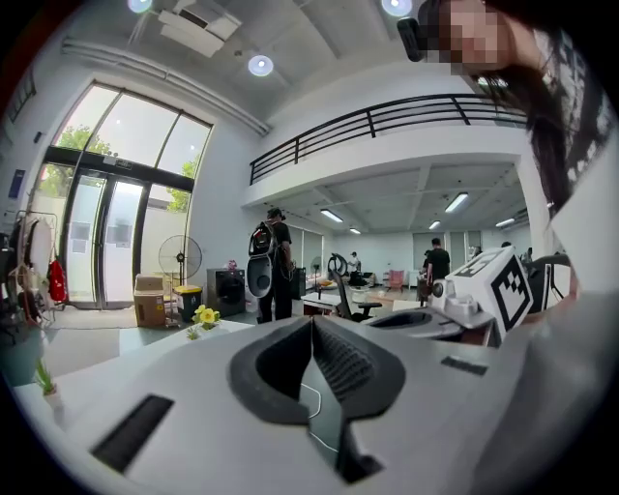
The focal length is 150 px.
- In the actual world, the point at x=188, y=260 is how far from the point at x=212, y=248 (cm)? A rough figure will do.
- 57 centimetres
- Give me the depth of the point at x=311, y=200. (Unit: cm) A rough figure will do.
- 369 centimetres
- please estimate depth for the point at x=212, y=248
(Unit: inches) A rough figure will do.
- 110 inches
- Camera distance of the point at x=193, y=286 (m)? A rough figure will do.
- 2.14 metres
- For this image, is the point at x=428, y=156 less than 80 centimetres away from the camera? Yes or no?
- No
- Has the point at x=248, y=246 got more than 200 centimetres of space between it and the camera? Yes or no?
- Yes
